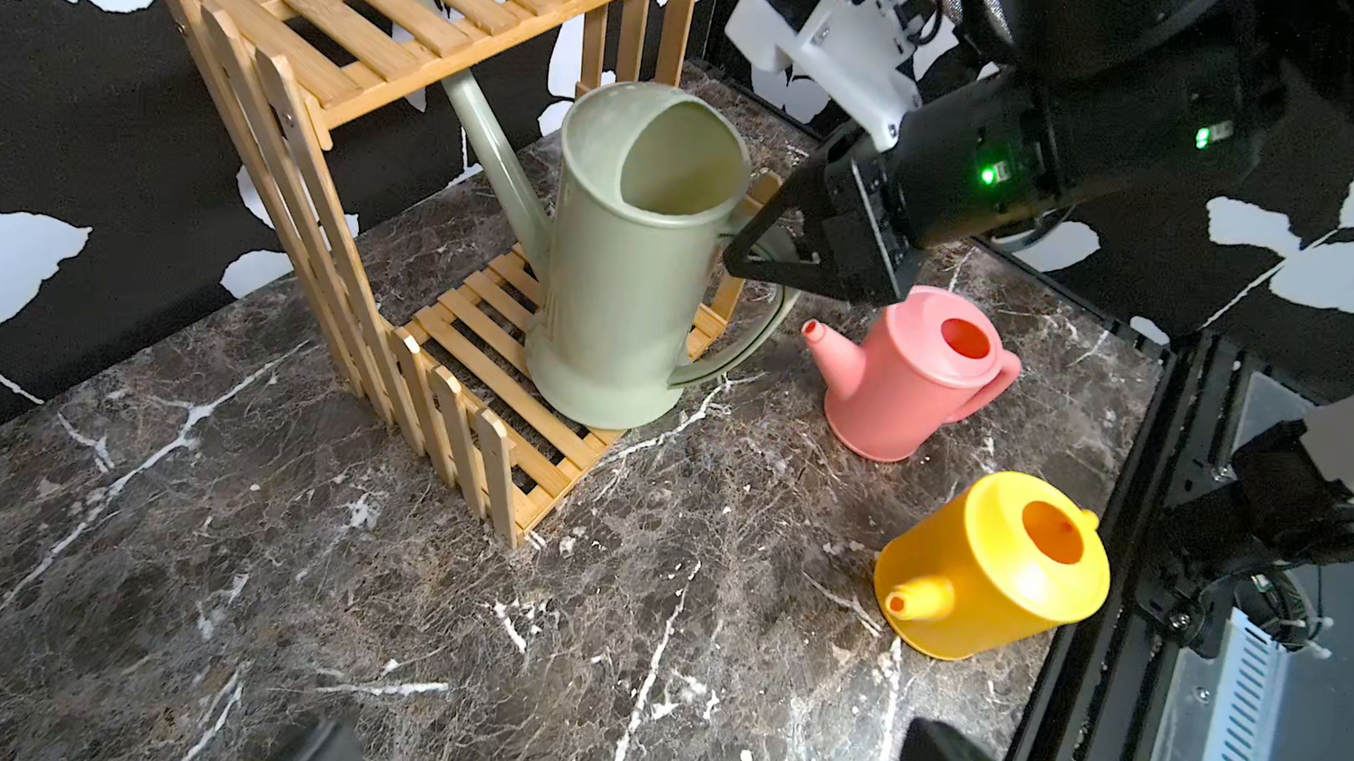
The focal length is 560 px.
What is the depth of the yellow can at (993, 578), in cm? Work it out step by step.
Real size ≈ 9.9 cm
Edges: (964, 491), (1014, 642)
Size in the image = sqrt((1014 - 964)^2 + (642 - 491)^2) = 159 px
Depth = focal length * real size / size in the image = 560 * 9.9 / 159 = 34.9 cm
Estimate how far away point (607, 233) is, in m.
0.319
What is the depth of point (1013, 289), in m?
0.664
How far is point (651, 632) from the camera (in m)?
0.419
